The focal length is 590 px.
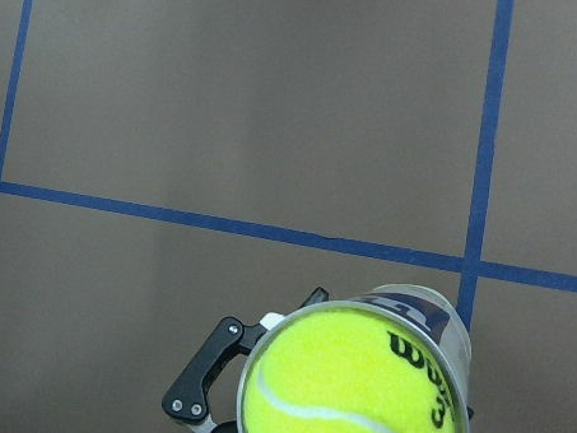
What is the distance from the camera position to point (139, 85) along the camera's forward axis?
1.591 feet

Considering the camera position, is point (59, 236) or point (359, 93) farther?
point (59, 236)

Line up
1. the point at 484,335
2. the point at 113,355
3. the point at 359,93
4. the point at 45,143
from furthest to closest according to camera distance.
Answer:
the point at 45,143
the point at 113,355
the point at 359,93
the point at 484,335

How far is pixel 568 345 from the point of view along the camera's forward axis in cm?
37.8

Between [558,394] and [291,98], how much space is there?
0.27 meters

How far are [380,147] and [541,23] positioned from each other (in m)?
0.13

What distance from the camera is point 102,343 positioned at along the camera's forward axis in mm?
472

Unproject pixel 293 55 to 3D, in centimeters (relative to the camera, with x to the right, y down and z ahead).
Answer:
(0.4, -12.3, 44.8)

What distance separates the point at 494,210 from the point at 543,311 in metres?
0.07

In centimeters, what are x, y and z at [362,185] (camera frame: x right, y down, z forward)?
(5.2, -2.2, 42.4)

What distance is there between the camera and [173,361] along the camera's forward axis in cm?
45.2

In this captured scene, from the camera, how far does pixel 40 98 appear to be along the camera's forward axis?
1.687 feet

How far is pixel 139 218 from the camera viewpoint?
473 mm

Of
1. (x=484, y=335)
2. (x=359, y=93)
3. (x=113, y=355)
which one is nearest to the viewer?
(x=484, y=335)

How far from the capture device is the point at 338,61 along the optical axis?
438mm

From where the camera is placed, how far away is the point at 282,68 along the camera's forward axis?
450 millimetres

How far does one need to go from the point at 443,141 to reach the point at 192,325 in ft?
0.75

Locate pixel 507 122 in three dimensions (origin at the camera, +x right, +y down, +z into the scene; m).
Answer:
(0.144, -0.062, 0.400)

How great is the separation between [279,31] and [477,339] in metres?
0.27

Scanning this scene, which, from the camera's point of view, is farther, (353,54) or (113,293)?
(113,293)

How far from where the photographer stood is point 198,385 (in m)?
0.28

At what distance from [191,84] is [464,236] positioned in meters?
0.24

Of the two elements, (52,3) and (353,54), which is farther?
(52,3)
